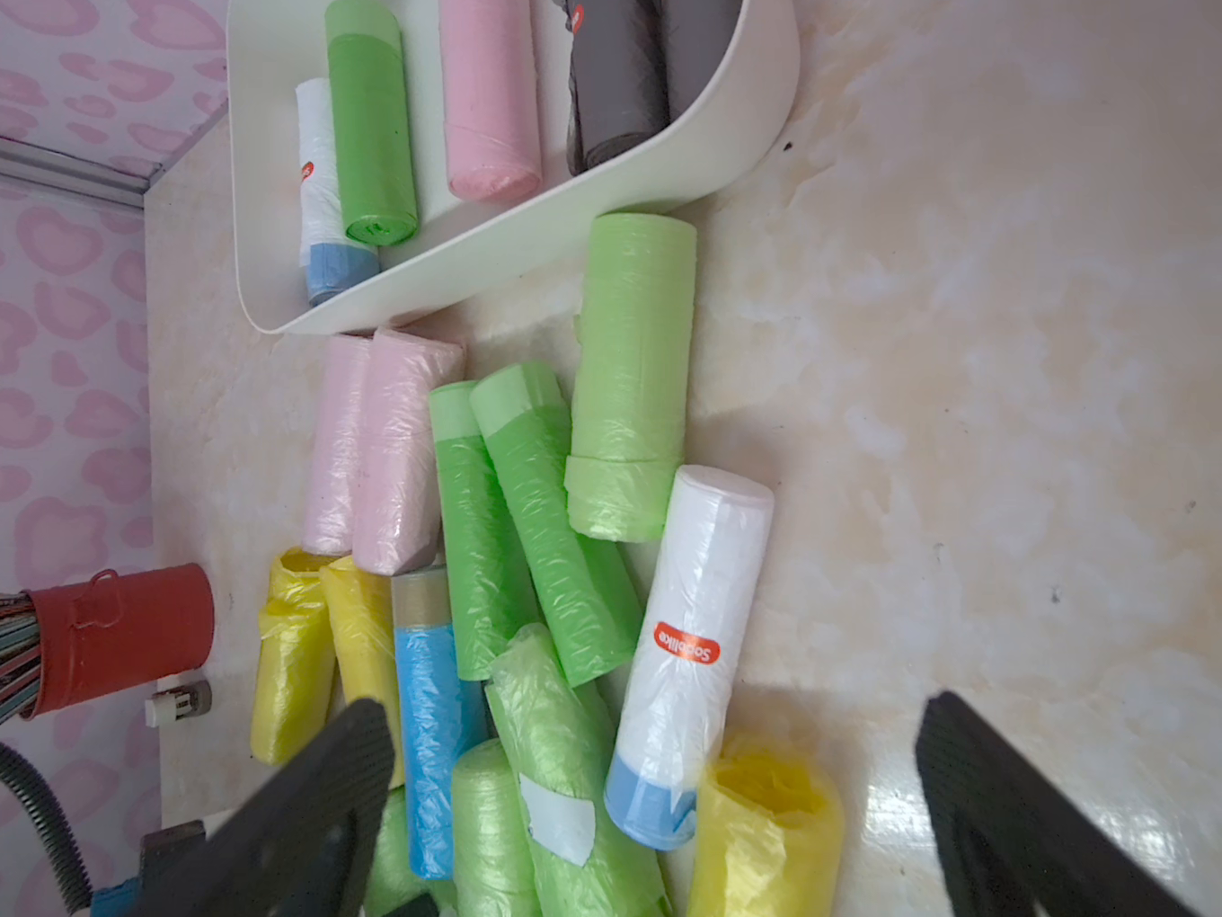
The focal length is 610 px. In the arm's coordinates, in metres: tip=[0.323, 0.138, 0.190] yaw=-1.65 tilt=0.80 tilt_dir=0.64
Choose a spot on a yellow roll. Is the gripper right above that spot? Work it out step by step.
Yellow roll: at (767, 855)
Going straight down, the gripper lands at: (893, 568)
Gap right in the image ≈ -0.039 m
Gap up in the image ≈ -0.094 m
Image right, in the arm's axes = (cos(yaw), sin(yaw)) = (cos(-1.65), sin(-1.65)) = (-0.079, -0.997)
Image up, in the arm's axes = (-sin(yaw), cos(yaw)) = (0.997, -0.079)
Move = gap right × image right + gap up × image up = -0.039 × (-0.079, -0.997) + (-0.094) × (0.997, -0.079) = (-0.091, 0.046) m
New position = tip + move = (0.323, 0.138) + (-0.091, 0.046) = (0.232, 0.184) m
Length of the move = √((-0.091)² + 0.046²) = 0.102 m
Lined up (within 0.02 m)? 0.102 ≥ 0.02, so no
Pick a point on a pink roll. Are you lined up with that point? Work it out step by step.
Pink roll: at (491, 132)
Going straight down, the gripper lands at: (893, 568)
Gap right in the image ≈ -0.179 m
Gap up in the image ≈ 0.196 m
Image right, in the arm's axes = (cos(yaw), sin(yaw)) = (cos(-1.65), sin(-1.65)) = (-0.079, -0.997)
Image up, in the arm's axes = (-sin(yaw), cos(yaw)) = (0.997, -0.079)
Move = gap right × image right + gap up × image up = -0.179 × (-0.079, -0.997) + 0.196 × (0.997, -0.079) = (0.210, 0.163) m
New position = tip + move = (0.323, 0.138) + (0.210, 0.163) = (0.533, 0.301) m
Length of the move = √(0.210² + 0.163²) = 0.266 m
Lined up (within 0.02 m)? 0.266 ≥ 0.02, so no
